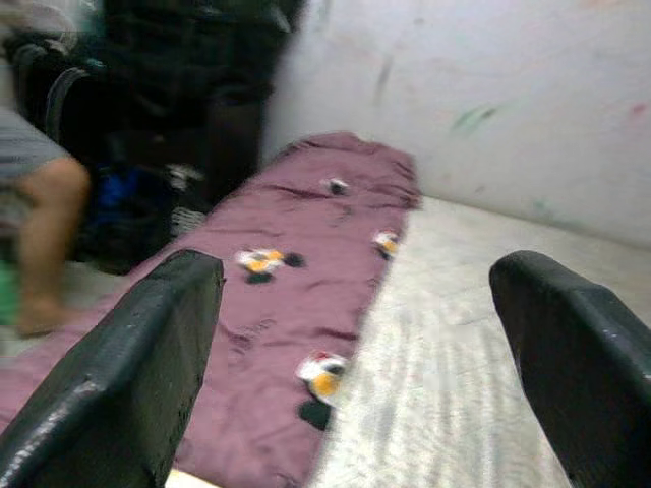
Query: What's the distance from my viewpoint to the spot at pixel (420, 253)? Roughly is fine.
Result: 39 inches
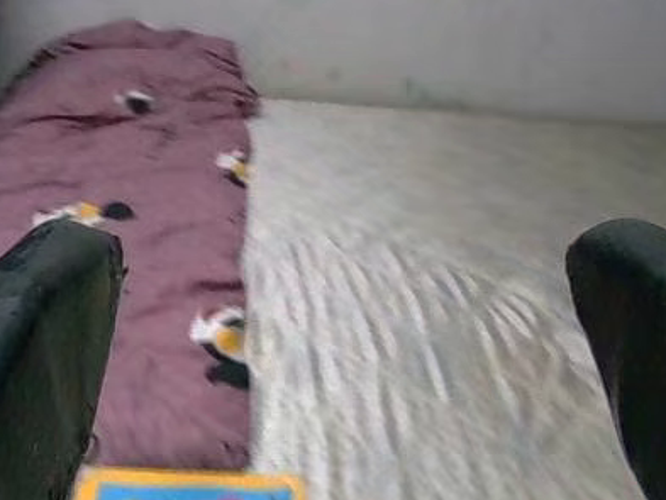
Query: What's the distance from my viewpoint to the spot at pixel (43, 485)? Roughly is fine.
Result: 3 inches
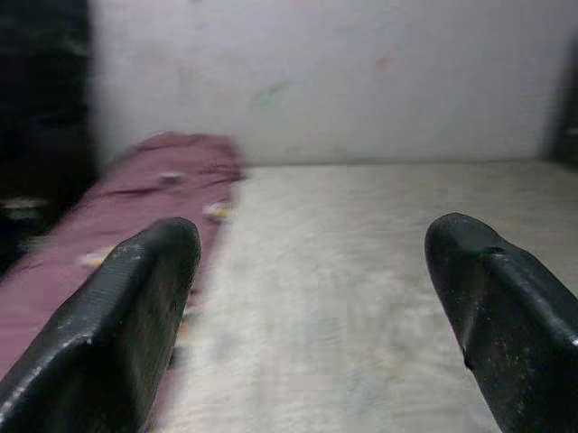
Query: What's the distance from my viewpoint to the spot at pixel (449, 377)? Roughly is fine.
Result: 21 inches
